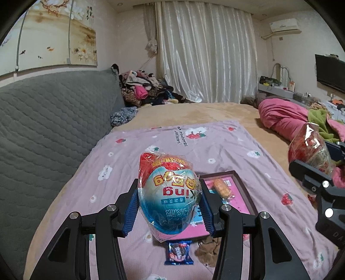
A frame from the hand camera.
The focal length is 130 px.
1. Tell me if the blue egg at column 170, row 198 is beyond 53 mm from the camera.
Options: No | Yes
Yes
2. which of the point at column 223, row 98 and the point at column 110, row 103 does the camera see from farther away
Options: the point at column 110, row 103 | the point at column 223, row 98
the point at column 223, row 98
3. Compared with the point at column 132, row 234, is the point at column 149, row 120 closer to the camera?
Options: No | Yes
No
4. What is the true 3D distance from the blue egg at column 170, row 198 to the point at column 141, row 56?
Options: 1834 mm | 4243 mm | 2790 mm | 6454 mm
2790 mm
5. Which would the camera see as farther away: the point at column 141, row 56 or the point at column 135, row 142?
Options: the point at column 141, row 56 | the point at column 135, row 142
the point at column 141, row 56
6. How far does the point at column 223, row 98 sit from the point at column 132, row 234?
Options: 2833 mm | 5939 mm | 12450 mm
2833 mm
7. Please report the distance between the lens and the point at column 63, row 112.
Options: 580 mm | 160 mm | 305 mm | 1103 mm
580 mm
